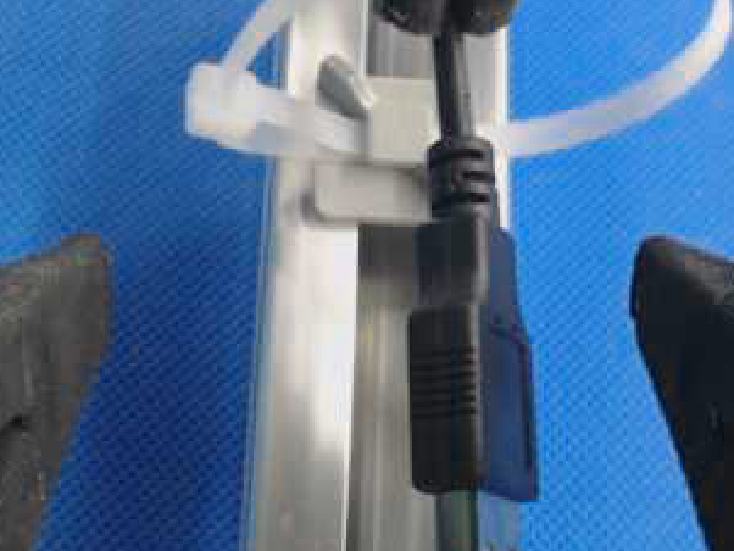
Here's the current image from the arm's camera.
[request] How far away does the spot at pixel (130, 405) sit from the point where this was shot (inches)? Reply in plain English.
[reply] Relative to the camera, the spot at pixel (130, 405) sits at a depth of 7.8 inches.
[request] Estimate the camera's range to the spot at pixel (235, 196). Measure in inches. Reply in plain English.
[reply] In camera coordinates, the spot at pixel (235, 196) has a depth of 8.5 inches.
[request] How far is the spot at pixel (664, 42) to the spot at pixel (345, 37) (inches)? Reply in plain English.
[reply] A straight line from the spot at pixel (664, 42) to the spot at pixel (345, 37) would be 2.7 inches long.
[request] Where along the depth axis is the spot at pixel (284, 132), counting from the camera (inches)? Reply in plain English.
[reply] From the viewpoint of this photo, the spot at pixel (284, 132) is 7.0 inches away.
